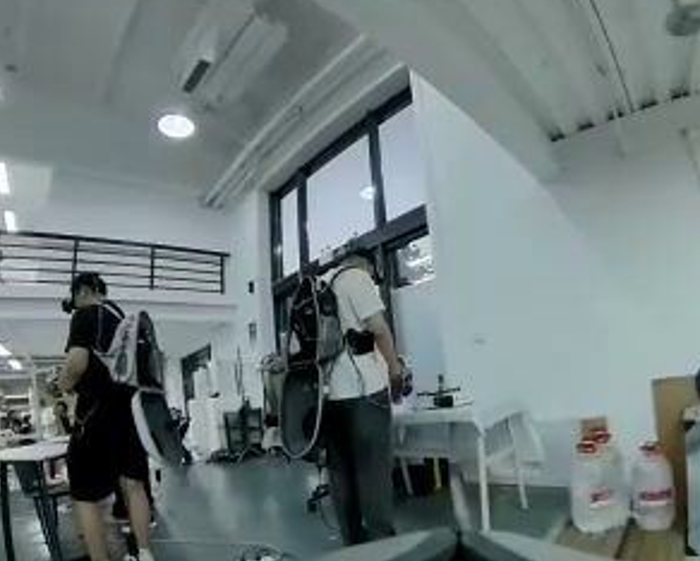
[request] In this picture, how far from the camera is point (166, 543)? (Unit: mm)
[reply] Maybe 2173 mm.
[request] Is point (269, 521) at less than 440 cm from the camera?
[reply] Yes
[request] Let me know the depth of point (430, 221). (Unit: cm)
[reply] Close to 357.9 cm.
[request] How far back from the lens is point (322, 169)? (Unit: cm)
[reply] 595.5 cm or so.
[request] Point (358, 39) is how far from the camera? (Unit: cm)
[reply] The depth is 434.8 cm.
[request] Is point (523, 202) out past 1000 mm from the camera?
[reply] Yes
